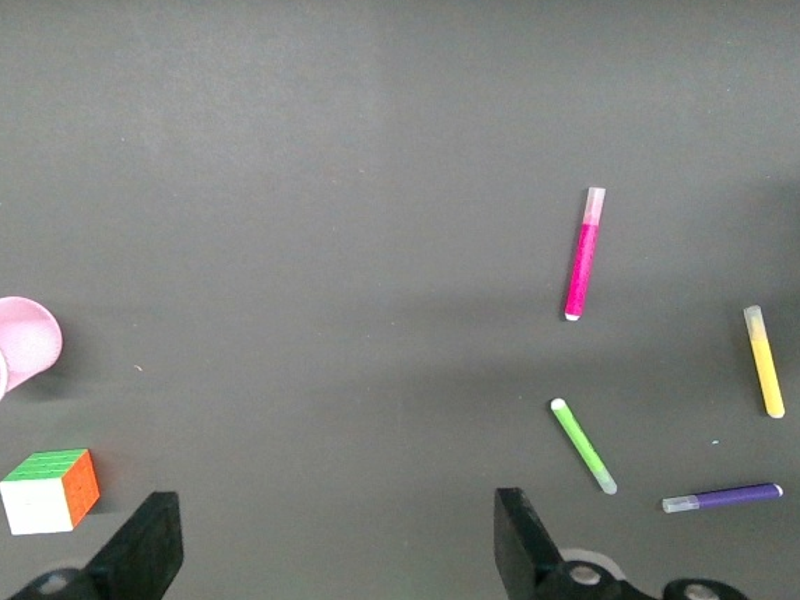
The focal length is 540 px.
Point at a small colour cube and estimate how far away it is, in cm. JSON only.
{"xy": [51, 490], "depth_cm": 52.6}
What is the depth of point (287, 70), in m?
0.488
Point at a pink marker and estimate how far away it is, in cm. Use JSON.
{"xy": [582, 272], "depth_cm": 53.4}
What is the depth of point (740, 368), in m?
0.574
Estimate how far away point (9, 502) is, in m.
0.527
